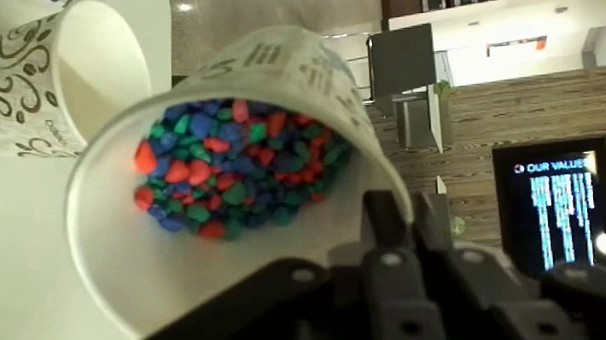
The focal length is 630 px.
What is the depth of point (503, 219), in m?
5.17
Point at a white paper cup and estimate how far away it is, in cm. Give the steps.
Pixel: (17, 97)
Edge pixels: (5, 33), (54, 156)
Apparent size = √((54 − 5)² + (156 − 33)²) = 132 px
True size ≈ 6.7 cm
Depth = focal length × true size ÷ apparent size = 630 × 6.7 ÷ 132 = 32.0 cm
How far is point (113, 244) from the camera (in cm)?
18.0
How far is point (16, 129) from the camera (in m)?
0.32
